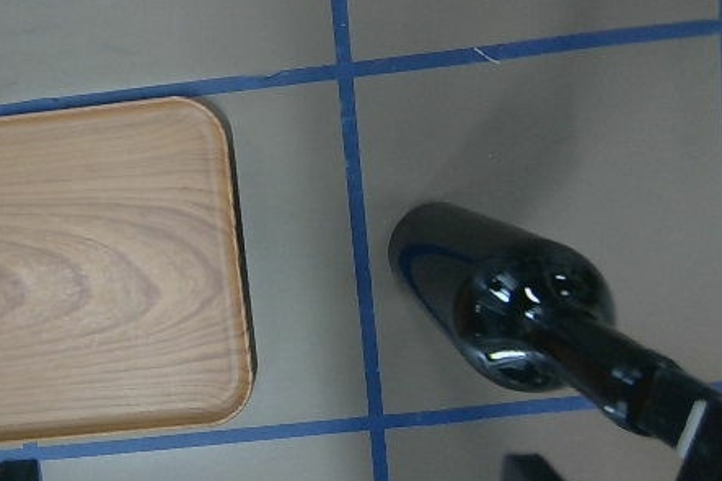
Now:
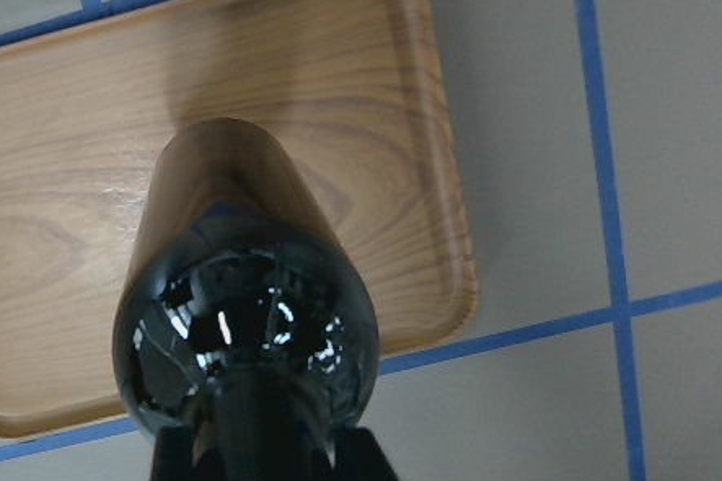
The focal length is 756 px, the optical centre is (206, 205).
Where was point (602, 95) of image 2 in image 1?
[364, 236]
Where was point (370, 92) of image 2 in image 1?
[182, 206]
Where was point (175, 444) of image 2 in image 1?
on the gripper
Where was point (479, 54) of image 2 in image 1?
[270, 190]
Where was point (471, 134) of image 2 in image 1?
[260, 252]
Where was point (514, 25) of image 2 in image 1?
[297, 171]
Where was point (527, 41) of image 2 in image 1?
[307, 185]
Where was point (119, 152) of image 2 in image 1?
out of view
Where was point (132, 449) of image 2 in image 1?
out of view
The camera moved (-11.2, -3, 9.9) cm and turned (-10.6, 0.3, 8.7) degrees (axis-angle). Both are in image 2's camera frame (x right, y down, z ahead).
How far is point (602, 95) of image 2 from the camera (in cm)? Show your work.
In image 1: (364, 236)
Lens distortion: small
Corrected for the turn = (364, 236) rotated by (10.6, -0.3, -8.7) degrees = (354, 72)
Parallax in x = 354 − 602 = -248 px
Pixels from centre = 354 − 206 = 148 px
Depth = (focal length × move right − pixels from centre × move ahead) ÷ parallax = (756 × (-11.2) − 148 × 9.9) ÷ (-248) = (-8467.2 − 1465.2) ÷ (-248) = -9932.4 ÷ (-248) = 40.0 cm
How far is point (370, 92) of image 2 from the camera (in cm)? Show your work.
In image 1: (182, 206)
Lens distortion: small
Corrected for the turn = (182, 206) rotated by (10.6, -0.3, -8.7) degrees = (167, 69)
Parallax in x = 167 − 370 = -203 px
Pixels from centre = 167 − 206 = -39 px
Depth = (focal length × move right − pixels from centre × move ahead) ÷ parallax = (756 × (-11.2) − (-39) × 9.9) ÷ (-203) = (-8467.2 − (-386.1)) ÷ (-203) = -8081.1 ÷ (-203) = 39.8 cm
